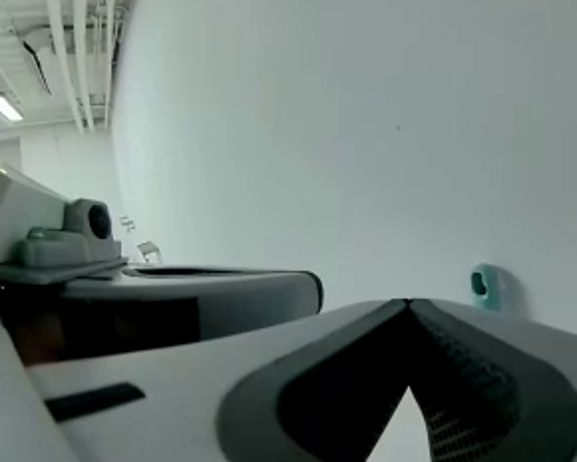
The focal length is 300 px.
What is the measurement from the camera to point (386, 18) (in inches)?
8.74

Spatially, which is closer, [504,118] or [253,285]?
[253,285]

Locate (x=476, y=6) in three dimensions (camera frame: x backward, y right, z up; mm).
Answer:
(-150, 130, 167)

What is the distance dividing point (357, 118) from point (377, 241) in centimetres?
13.5

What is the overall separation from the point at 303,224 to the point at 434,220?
0.211 m

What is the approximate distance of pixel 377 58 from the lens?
0.247 m

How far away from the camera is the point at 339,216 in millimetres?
363

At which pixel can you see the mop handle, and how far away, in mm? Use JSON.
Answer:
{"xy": [484, 283], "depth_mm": 224}

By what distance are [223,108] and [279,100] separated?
7.68 inches

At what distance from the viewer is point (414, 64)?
21.5 cm

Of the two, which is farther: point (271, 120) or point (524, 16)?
point (271, 120)

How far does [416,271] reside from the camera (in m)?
0.289

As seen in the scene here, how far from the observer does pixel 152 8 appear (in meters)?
0.912

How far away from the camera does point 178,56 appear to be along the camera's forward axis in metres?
0.726

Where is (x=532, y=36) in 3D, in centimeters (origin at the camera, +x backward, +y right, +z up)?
(-12.6, 15.8, 12.8)

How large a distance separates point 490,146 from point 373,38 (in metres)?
0.159

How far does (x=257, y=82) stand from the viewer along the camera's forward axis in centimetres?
44.0
